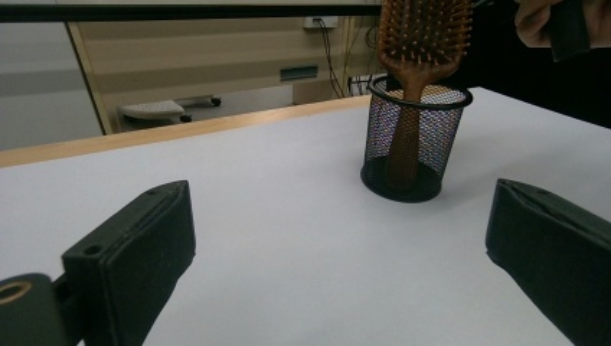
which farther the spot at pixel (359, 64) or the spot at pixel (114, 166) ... The spot at pixel (359, 64)
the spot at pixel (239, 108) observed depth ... 213.5 cm
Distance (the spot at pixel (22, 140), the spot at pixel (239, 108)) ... 121.3 cm
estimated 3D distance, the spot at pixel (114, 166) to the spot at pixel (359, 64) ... 154.5 cm
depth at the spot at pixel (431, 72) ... 29.2 cm
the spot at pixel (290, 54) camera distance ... 148.5 cm
